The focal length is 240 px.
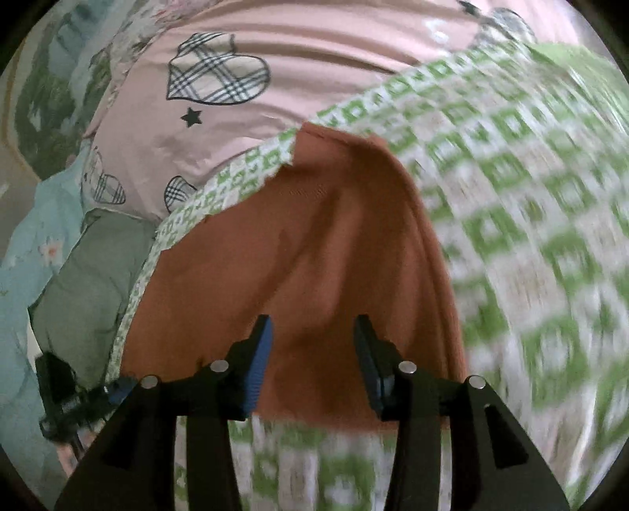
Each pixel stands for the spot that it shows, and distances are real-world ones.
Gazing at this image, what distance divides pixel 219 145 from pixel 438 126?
1.334 feet

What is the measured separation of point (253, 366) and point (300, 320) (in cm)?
9.5

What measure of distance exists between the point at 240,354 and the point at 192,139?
47.9 cm

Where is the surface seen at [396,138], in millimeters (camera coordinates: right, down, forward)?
(90, -129, 225)

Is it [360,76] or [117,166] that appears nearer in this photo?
[360,76]

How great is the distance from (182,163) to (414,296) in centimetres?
53.2

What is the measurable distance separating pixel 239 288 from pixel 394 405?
20.3cm

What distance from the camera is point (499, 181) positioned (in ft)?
0.46

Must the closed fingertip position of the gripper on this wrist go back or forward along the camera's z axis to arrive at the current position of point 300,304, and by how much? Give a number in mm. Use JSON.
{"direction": "forward", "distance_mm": 56}

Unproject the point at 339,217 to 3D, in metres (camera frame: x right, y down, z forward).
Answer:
(0.024, -0.037, 0.210)

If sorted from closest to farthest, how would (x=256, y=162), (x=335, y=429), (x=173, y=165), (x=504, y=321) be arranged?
(x=504, y=321), (x=335, y=429), (x=256, y=162), (x=173, y=165)

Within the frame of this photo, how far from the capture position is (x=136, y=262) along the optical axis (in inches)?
21.48

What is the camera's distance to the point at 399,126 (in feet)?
0.76

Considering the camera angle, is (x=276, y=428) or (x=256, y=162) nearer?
(x=276, y=428)

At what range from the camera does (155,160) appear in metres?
0.44

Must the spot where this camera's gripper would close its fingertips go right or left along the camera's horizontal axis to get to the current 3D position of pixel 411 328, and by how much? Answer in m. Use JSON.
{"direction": "right", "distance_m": 0.056}

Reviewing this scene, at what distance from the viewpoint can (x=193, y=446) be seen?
43mm

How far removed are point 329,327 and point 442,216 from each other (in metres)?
0.12

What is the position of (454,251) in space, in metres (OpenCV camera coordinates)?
(0.096, -0.005, 0.143)

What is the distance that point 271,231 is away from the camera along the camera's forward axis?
0.27m

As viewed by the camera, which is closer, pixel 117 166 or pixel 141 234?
pixel 117 166

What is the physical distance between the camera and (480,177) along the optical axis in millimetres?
154

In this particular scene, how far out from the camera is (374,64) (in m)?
0.29

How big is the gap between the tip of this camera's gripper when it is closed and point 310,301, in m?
0.05

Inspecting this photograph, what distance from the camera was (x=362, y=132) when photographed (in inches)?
10.81

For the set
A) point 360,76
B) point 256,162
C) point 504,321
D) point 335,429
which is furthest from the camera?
point 256,162

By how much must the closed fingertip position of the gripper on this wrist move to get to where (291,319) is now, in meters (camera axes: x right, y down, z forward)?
(-0.016, 0.009, 0.052)
